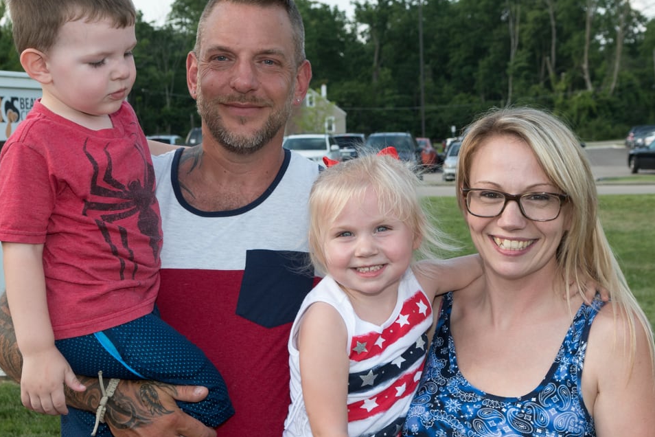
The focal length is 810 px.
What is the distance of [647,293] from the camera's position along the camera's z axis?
988 centimetres

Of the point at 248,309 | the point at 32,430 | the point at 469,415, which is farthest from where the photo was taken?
the point at 32,430

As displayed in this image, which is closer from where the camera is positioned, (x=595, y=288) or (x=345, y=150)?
(x=595, y=288)

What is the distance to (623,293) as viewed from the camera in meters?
2.06

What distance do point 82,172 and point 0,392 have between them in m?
4.94

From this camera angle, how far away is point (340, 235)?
7.32 ft

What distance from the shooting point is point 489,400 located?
2.04 m

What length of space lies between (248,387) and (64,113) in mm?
968

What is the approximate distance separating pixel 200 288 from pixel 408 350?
69 cm

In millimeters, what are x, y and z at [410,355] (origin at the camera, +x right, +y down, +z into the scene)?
(225, 374, 2222)

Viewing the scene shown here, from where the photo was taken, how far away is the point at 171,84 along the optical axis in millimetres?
68249

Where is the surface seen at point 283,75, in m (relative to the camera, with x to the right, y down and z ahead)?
(-0.14, -0.47, 2.69)

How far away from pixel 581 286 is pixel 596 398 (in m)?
0.29

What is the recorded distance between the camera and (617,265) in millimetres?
2105

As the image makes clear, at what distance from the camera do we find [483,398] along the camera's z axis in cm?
206

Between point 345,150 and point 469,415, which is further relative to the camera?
point 345,150

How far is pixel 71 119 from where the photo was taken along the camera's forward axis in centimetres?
229

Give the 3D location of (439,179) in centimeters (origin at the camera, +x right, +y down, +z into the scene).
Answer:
(463, -159, 3405)

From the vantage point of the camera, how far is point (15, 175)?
214 cm

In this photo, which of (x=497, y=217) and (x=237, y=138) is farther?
(x=237, y=138)

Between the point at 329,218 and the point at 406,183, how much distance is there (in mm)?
242

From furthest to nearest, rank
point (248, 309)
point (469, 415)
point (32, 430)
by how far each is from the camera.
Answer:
point (32, 430) > point (248, 309) > point (469, 415)

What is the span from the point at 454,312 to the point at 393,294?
0.73 ft
